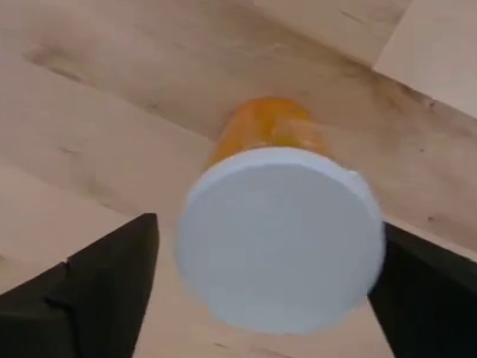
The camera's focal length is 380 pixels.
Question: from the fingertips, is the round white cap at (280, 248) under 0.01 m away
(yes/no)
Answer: No

